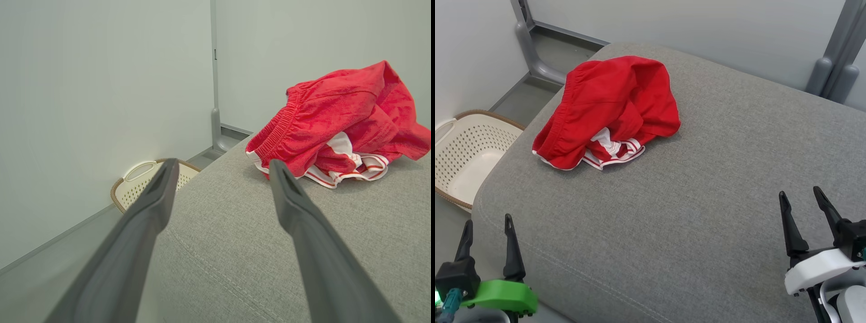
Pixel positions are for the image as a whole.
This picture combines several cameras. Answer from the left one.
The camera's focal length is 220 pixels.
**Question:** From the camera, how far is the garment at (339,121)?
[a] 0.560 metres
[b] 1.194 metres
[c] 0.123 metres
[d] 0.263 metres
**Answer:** d

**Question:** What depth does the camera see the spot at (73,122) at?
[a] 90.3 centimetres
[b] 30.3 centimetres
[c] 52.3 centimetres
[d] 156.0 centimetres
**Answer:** c

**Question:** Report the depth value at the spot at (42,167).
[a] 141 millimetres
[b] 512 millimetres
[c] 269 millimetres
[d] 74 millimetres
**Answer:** b

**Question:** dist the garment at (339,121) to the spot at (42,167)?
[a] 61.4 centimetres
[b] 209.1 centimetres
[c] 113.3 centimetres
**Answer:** a

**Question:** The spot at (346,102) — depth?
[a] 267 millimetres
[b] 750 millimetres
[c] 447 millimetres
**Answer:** a

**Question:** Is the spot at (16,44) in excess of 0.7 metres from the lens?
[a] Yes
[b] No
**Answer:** b

